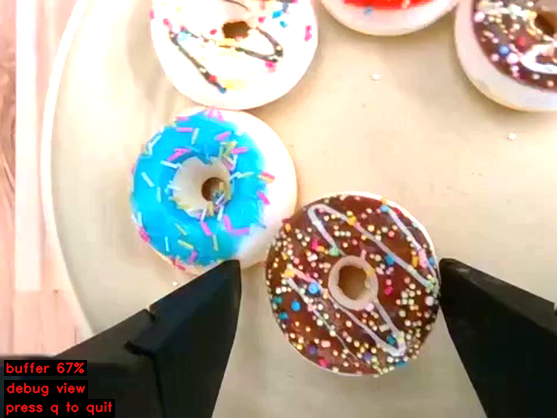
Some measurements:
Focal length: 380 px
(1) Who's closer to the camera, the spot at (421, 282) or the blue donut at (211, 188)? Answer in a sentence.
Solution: Out of the spot at (421, 282) and the blue donut at (211, 188), closest to the camera is the spot at (421, 282).
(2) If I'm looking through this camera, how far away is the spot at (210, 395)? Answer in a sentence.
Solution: The camera is separated from the spot at (210, 395) by 8.3 centimeters.
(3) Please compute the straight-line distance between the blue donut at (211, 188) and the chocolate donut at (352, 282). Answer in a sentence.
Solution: The direct distance between the blue donut at (211, 188) and the chocolate donut at (352, 282) works out to 4.9 centimeters.
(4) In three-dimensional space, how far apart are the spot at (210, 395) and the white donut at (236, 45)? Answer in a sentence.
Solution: The Euclidean distance from the spot at (210, 395) to the white donut at (236, 45) measures 9.3 centimeters.
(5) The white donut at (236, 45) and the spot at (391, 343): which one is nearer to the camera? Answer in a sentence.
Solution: Comparing the white donut at (236, 45) and the spot at (391, 343), the smaller distance from the camera belongs to the spot at (391, 343).
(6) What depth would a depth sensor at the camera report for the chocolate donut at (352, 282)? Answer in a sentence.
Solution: By my estimate, the chocolate donut at (352, 282) is 9.8 centimeters from the camera.
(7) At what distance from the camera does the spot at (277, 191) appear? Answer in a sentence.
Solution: Looking through the camera, the spot at (277, 191) is about 10.5 centimeters away.
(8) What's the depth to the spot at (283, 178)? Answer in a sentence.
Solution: The range from the camera to the spot at (283, 178) is 10.7 centimeters.
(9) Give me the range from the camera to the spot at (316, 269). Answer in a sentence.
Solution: The spot at (316, 269) lies at roughly 9.7 centimeters from the camera.
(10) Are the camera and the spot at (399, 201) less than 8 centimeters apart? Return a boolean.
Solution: false
